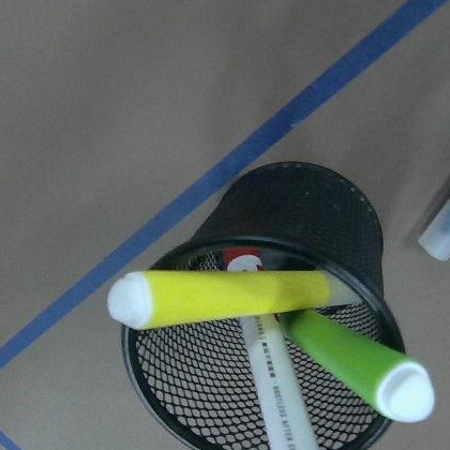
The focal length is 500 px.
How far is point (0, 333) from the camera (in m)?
0.301
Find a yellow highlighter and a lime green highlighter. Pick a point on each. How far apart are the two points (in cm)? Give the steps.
Yellow highlighter: at (151, 299), depth ≈ 13.3 cm
Lime green highlighter: at (389, 379), depth ≈ 12.2 cm
Gap in the image plane ≈ 6.3 cm
Depth gap = 13.3 - 12.2 = 1.1 cm
Distance = √(gap in the image plane² + depth gap²) = √(6.3² + 1.1²) = 6.4 cm
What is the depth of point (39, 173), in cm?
25.3
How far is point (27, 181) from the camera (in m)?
0.256
